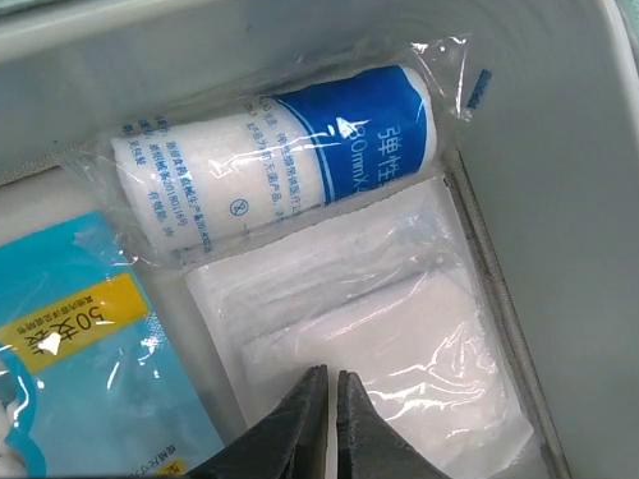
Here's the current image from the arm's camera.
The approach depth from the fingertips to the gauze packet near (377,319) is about 22 mm.
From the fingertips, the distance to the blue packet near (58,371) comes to 72 mm.
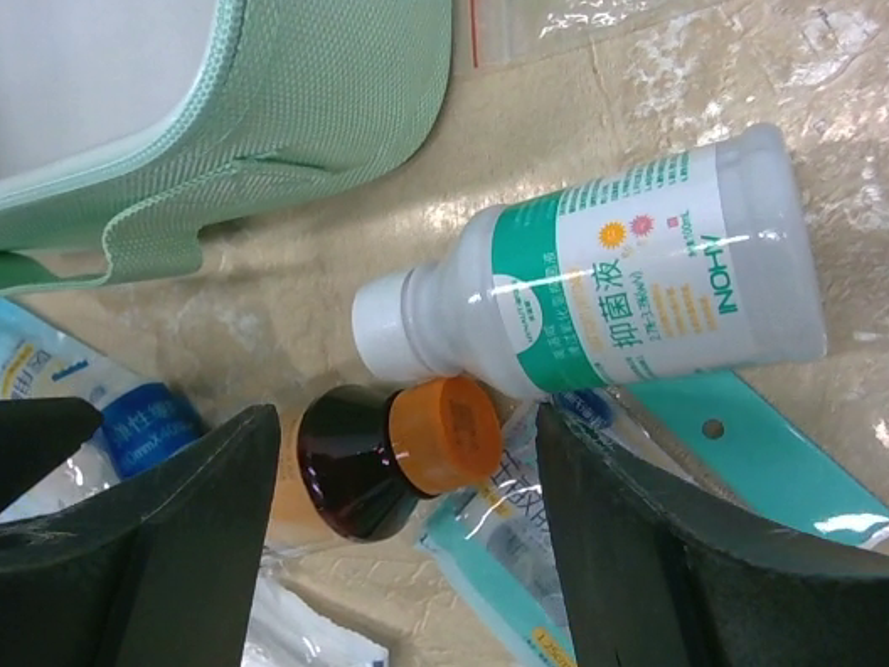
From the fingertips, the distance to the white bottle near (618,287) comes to 56 mm.
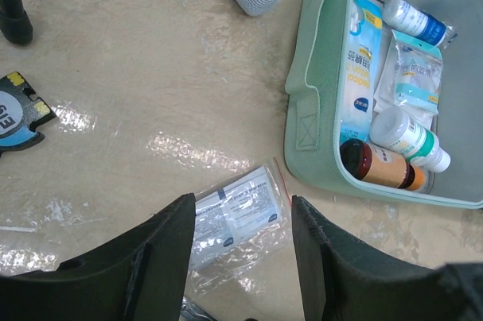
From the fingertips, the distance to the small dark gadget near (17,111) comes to 178 mm.
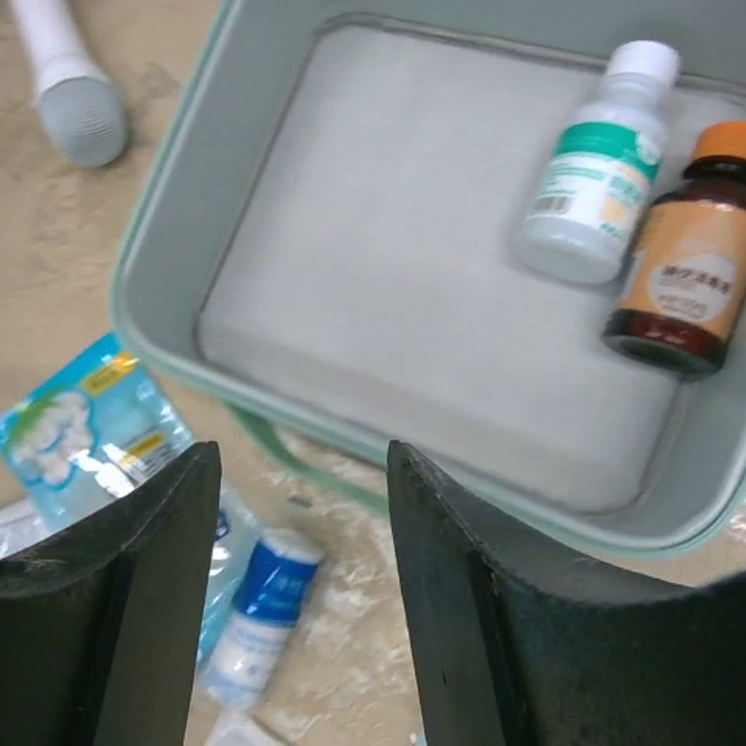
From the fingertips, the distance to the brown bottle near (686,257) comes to 184 mm.
